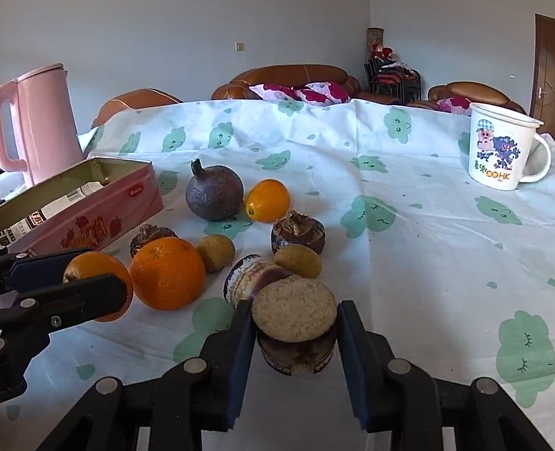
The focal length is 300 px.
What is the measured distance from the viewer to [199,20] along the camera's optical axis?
2.282 meters

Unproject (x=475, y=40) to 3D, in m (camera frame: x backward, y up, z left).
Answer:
(-2.785, 2.545, -2.623)

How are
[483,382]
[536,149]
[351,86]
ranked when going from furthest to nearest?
[351,86] > [536,149] > [483,382]

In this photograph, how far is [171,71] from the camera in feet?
7.646

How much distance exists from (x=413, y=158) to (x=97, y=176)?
437 millimetres

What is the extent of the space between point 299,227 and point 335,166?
0.157 m

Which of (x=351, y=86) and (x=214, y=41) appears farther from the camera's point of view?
(x=351, y=86)

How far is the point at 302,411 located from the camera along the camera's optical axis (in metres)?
0.110

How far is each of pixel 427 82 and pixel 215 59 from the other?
2.997 metres

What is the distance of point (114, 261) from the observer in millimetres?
132

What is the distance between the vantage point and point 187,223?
26.1 cm

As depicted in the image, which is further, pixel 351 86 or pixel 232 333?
pixel 351 86

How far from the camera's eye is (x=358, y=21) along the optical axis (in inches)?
143.01

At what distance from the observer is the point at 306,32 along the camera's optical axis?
10.296 feet

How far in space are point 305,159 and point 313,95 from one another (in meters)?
2.712

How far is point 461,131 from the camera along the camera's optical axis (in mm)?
387

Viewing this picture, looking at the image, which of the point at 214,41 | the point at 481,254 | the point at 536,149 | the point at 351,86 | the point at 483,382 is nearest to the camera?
the point at 483,382

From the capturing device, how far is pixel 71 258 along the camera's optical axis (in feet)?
0.437

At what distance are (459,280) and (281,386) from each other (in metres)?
0.134

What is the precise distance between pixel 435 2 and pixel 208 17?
3.182 m

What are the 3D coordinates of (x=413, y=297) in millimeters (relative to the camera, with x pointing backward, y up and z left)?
(-162, -43, -81)

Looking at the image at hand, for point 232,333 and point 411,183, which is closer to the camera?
point 232,333

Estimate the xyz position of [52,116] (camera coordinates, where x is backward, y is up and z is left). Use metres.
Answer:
(-0.404, 0.200, 0.412)
